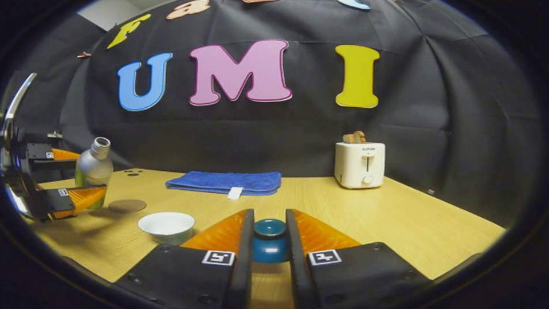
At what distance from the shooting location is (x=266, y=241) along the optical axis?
0.113 meters

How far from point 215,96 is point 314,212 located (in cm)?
52.0

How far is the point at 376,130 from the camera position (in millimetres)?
555

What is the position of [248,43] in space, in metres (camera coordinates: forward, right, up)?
(0.542, -0.092, 0.454)

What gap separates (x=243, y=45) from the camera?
545 millimetres

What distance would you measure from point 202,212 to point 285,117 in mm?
423

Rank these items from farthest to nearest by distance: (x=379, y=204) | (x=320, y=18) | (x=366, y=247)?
(x=320, y=18)
(x=379, y=204)
(x=366, y=247)

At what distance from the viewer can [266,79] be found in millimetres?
565

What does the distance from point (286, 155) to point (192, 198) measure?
35.5 centimetres

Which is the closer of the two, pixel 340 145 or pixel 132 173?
pixel 340 145

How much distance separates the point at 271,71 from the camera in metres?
0.558

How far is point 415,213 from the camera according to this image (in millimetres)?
269

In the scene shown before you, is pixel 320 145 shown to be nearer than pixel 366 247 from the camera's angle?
No

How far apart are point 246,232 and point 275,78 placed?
1.875ft

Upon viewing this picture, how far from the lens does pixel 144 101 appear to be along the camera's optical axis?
575 millimetres

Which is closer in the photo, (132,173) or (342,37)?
(342,37)

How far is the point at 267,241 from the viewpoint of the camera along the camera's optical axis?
0.113m

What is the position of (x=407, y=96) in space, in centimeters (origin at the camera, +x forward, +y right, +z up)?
(50.9, 49.1, 23.0)

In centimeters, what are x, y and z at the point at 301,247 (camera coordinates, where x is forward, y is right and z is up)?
(8.7, 1.5, -5.8)

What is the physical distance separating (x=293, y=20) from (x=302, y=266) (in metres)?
0.764

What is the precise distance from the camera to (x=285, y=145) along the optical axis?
63.1 cm

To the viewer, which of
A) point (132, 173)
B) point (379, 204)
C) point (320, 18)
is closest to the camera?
point (379, 204)

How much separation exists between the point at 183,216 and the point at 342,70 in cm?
63.4
